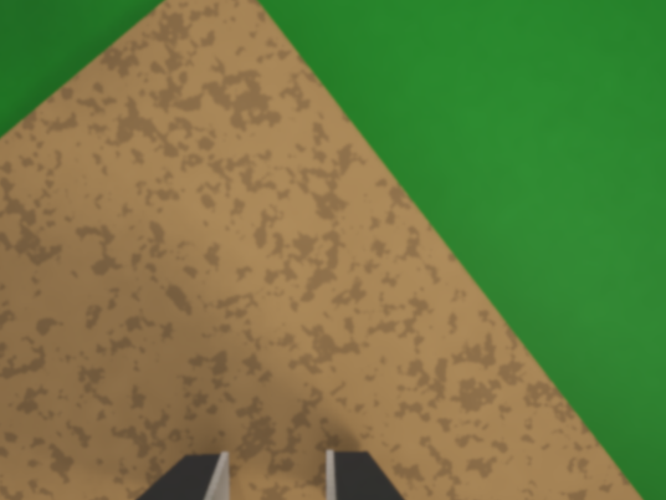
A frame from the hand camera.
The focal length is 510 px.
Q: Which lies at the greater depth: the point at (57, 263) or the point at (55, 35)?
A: In this photo, of the point at (57, 263) and the point at (55, 35), the more distant one is the point at (55, 35).
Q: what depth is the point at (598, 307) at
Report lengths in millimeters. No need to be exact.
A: Along the camera's viewing axis, the point at (598, 307) is 148 millimeters out.
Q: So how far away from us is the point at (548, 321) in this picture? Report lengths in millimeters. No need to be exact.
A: Relative to the camera, the point at (548, 321) sits at a depth of 148 millimeters.
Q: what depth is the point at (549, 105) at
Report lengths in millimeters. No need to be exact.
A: Seen from the camera, the point at (549, 105) lies at a depth of 141 millimeters.
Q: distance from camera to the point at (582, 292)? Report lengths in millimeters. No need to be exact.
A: The distance from the camera to the point at (582, 292) is 147 millimeters.
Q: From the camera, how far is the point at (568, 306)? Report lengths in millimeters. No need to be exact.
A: The photo places the point at (568, 306) at a depth of 147 millimeters.
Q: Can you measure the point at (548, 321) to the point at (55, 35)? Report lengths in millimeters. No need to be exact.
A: The vector from the point at (548, 321) to the point at (55, 35) has a length of 157 millimeters.
